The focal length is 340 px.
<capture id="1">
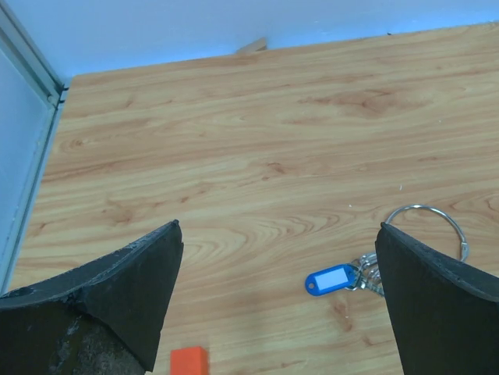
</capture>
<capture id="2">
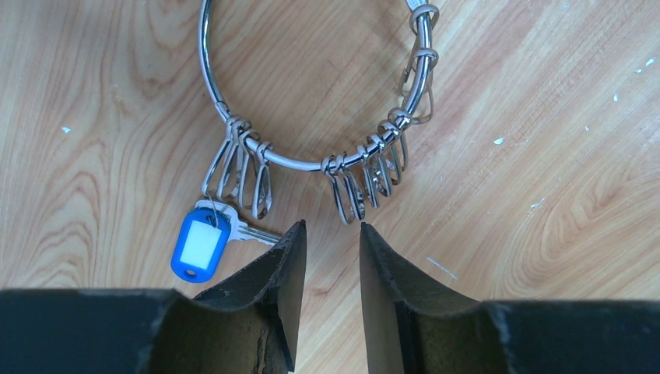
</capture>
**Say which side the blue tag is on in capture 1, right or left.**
Right

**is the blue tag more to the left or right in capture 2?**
Left

